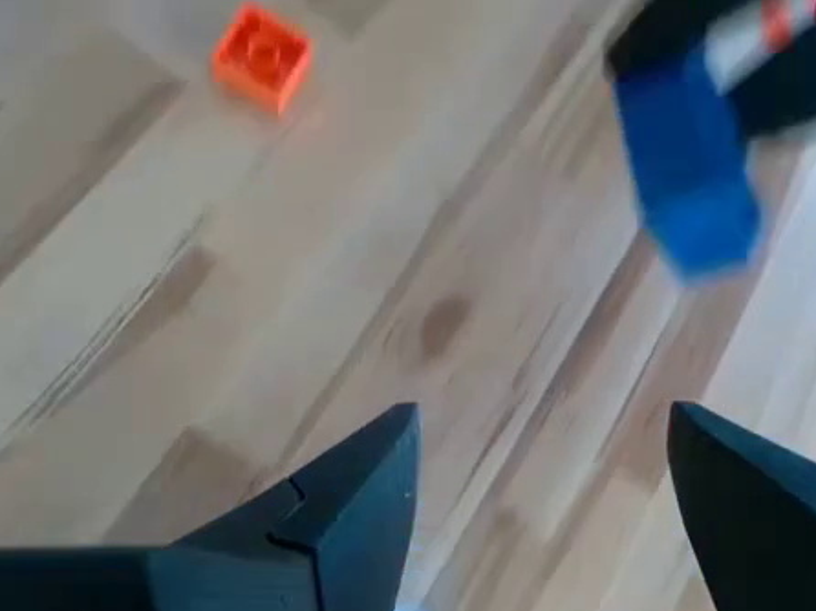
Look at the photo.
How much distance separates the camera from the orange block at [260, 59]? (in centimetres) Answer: ~26.0 cm
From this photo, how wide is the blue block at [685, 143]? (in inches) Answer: ~1.2 in
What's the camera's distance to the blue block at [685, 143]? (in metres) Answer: ~0.165 m
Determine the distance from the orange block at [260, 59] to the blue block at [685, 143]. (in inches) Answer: ~7.6 in
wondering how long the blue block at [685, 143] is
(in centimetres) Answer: ~6.1 cm
